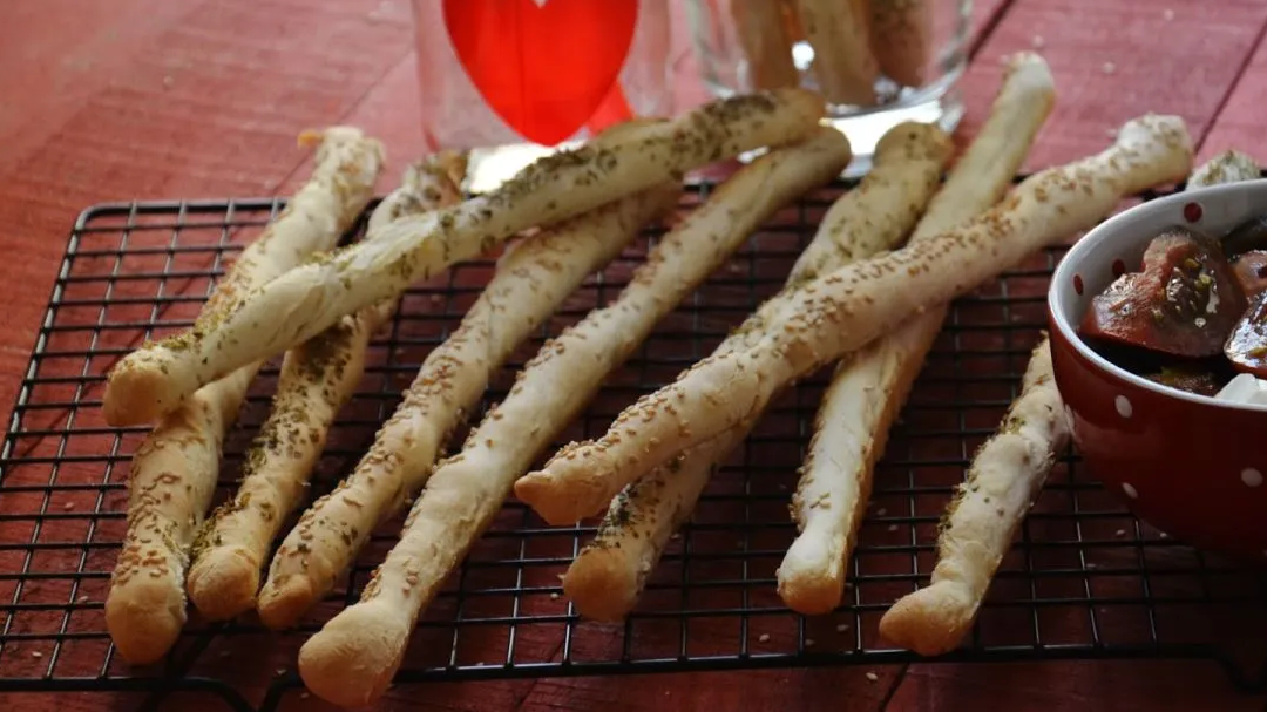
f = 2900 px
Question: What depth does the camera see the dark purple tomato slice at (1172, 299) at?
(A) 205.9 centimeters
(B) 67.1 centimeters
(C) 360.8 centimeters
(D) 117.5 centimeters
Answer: B

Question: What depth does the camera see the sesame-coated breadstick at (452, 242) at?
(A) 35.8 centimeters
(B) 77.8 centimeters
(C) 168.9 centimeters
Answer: B

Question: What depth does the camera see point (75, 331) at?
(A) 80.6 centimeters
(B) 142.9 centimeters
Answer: A

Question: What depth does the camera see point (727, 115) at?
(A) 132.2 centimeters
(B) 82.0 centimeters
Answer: B

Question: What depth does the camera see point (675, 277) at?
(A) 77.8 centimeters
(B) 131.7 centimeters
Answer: A

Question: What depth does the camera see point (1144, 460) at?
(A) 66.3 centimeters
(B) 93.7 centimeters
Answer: A

